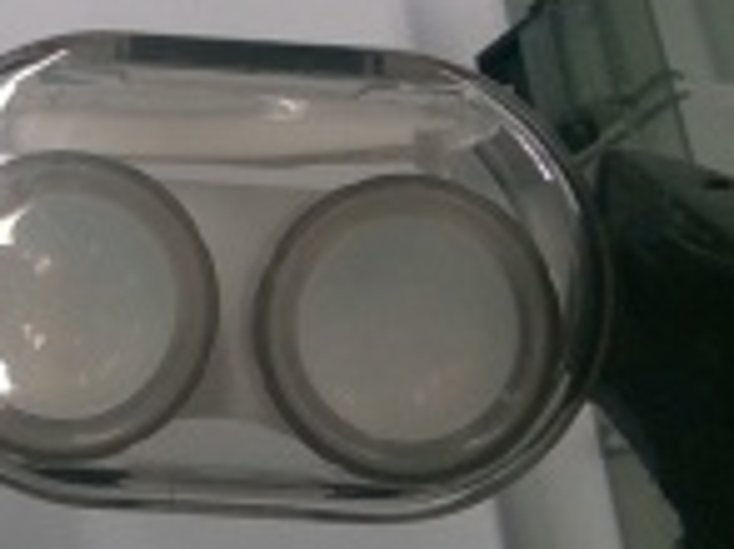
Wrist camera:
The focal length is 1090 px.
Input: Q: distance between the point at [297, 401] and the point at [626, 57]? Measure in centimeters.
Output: Estimated: 12 centimeters.
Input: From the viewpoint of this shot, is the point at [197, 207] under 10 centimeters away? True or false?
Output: true
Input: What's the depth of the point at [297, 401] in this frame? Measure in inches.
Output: Maybe 3 inches.
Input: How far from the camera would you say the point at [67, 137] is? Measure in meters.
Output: The camera is 0.08 meters from the point at [67, 137].
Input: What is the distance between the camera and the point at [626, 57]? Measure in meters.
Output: Maybe 0.18 meters.
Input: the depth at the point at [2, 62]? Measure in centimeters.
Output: Close to 8 centimeters.
